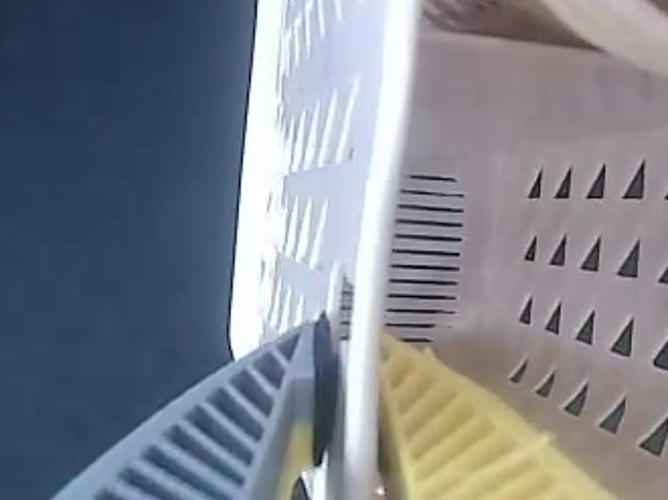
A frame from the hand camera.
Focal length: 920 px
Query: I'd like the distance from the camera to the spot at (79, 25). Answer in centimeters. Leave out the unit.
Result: 34.0
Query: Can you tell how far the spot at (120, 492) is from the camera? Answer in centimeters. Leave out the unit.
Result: 9.7
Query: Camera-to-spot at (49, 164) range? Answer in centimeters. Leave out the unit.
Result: 35.0
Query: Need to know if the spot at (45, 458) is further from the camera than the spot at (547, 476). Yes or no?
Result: yes
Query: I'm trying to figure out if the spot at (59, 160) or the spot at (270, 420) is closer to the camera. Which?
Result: spot at (270, 420)
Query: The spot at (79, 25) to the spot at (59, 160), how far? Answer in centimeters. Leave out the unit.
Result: 5.0
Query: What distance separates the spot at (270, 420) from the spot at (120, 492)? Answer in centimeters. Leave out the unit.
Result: 2.0
